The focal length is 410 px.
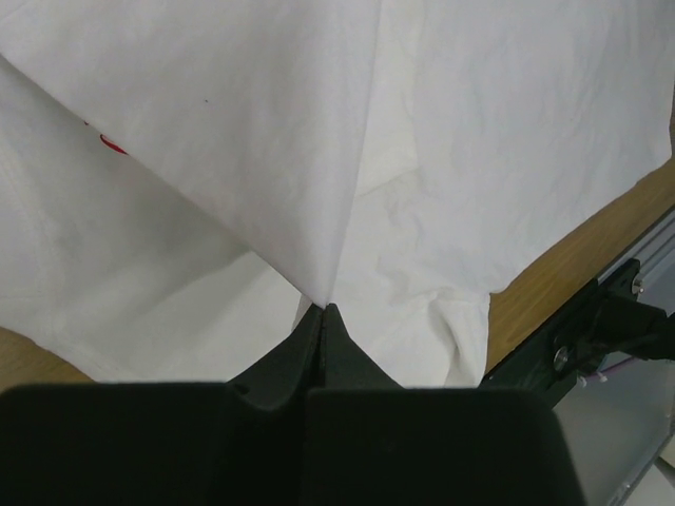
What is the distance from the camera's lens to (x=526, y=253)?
0.390 metres

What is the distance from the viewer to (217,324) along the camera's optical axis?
0.232 metres

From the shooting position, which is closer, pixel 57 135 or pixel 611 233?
pixel 57 135

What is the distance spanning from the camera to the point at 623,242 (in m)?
0.517

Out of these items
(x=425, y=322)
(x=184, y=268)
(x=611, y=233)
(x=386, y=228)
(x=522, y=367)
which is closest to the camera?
(x=184, y=268)

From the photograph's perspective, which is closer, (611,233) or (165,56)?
(165,56)

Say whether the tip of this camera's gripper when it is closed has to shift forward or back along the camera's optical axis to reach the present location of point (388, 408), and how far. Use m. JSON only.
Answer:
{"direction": "back", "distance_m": 0.117}

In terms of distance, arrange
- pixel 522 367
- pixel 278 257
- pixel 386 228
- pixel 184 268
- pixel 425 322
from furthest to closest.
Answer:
pixel 522 367, pixel 425 322, pixel 386 228, pixel 184 268, pixel 278 257

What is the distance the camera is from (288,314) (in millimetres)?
255

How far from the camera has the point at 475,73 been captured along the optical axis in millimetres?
296

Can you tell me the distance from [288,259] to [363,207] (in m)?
0.117

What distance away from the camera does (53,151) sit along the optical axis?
0.172 m

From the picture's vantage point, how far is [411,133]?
0.903 ft

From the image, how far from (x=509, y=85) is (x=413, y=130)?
0.107 metres

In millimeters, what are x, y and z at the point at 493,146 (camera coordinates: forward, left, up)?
(327, -121, 89)

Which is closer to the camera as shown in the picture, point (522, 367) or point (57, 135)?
point (57, 135)

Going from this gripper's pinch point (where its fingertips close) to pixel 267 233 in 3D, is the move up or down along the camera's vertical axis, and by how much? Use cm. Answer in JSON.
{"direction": "up", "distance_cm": 2.9}

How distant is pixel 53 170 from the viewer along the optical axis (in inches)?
6.82

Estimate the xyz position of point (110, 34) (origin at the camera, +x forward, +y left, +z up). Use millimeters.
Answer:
(169, 95, 92)

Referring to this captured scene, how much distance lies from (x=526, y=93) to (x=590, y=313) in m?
0.289

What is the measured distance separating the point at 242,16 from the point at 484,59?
0.193 m

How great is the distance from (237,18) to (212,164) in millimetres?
67

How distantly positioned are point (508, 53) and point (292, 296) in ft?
0.807

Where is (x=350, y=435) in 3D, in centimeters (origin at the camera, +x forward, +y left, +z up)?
(3.1, -0.1, -1.3)

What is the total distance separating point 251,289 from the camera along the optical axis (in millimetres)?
237

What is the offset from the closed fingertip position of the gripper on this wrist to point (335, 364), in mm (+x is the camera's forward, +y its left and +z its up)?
(-61, -5, -4)

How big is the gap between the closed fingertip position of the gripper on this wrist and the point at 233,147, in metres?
0.083
